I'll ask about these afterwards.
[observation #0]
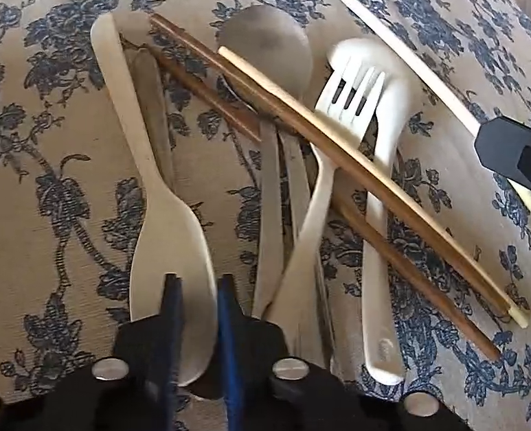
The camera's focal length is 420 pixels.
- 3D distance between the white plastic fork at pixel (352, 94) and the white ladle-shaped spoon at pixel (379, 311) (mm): 94
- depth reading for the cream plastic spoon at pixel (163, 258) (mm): 133
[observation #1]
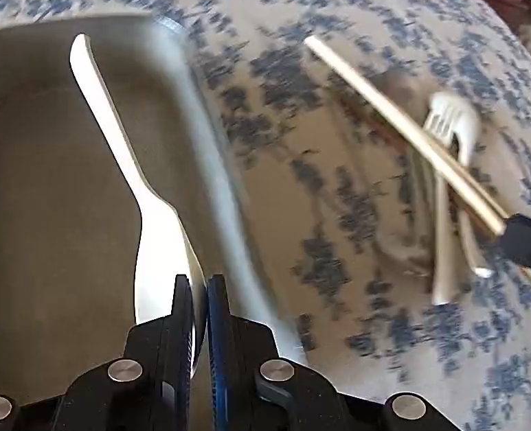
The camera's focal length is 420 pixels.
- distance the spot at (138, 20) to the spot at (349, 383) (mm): 218
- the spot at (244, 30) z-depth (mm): 304
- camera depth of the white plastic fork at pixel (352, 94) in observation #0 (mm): 182
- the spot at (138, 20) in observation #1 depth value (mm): 201
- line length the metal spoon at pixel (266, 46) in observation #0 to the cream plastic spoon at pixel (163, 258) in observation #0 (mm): 100
